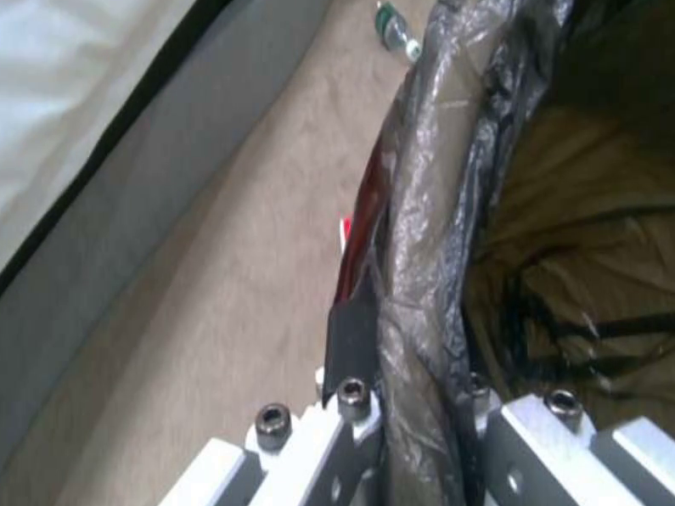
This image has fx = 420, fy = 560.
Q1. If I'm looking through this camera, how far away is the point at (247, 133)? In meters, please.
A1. 0.914 m.

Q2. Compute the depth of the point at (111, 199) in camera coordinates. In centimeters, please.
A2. 65.8 cm.

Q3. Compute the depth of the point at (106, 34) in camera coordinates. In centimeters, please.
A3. 50.7 cm.

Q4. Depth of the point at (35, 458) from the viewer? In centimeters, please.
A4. 56.9 cm.

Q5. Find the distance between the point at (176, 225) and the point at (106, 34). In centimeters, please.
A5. 32.6 cm.

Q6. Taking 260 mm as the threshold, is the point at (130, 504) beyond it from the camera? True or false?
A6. True.

